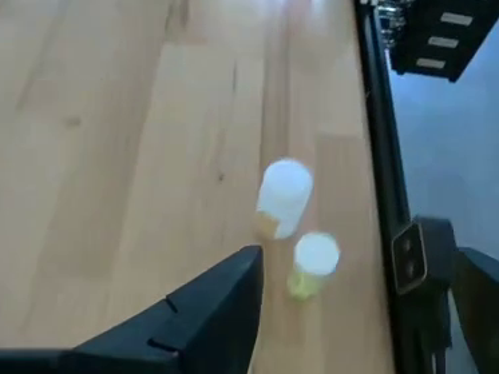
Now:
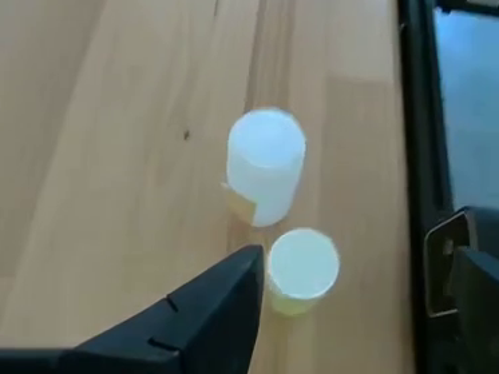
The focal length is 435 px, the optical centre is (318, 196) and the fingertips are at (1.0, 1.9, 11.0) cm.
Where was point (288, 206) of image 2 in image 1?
[297, 225]
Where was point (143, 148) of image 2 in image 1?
[191, 188]
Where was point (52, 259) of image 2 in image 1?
[136, 266]
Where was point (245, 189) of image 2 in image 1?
[273, 211]
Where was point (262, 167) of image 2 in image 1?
[285, 195]
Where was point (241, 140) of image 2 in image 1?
[270, 179]
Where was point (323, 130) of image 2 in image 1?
[317, 172]
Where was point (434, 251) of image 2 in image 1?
[398, 250]
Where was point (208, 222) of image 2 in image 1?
[240, 238]
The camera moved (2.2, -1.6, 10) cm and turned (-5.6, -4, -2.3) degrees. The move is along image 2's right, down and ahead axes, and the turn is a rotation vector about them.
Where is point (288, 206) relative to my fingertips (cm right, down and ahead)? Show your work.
Match in image 1: (297, 225)
Lens distortion: small
Without the rotation = (297, 225) rotated by (5.6, 4, 2.3) degrees = (327, 182)
Shift in x = 327 - 288 = 39 px
Pixels from centre = 327 - 318 = 9 px
Depth = (focal length * move right - pixels from centre * move ahead) / shift = (435 * 2.2 - 9 * 10) / 39 = (957 - 90) / 39 = 867 / 39 = 22.2 cm
Right of the camera = (x - centre x) * depth / focal length = (288 - 318) * 22.2 / 435 = -1.5 cm
Down from the camera = (y - centre y) * depth / focal length = (206 - 196) * 22.2 / 435 = 0.5 cm
From the fingertips = (right, down, depth) - fingertips = (-1.5, 0.5, 22.2) - (1.0, 1.9, 11.0) = (-2.5, -1.4, 11.2) cm
Between the fingers? no
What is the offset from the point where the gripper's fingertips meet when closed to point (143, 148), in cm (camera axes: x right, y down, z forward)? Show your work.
Match in image 1: (191, 188)
Lens distortion: small
Without the rotation = (191, 188) rotated by (5.6, 4, 2.3) degrees = (224, 141)
Shift in x = 224 - 143 = 81 px
Pixels from centre = 224 - 318 = -94 px
Depth = (focal length * move right - pixels from centre * move ahead) / shift = (435 * 2.2 - (-94) * 10) / 81 = (957 - (-940)) / 81 = 1897 / 81 = 23.4 cm
Right of the camera = (x - centre x) * depth / focal length = (143 - 318) * 23.4 / 435 = -9.4 cm
Down from the camera = (y - centre y) * depth / focal length = (148 - 196) * 23.4 / 435 = -2.6 cm
From the fingertips = (right, down, depth) - fingertips = (-9.4, -2.6, 23.4) - (1.0, 1.9, 11.0) = (-10.4, -4.5, 12.4) cm
Between the fingers? no
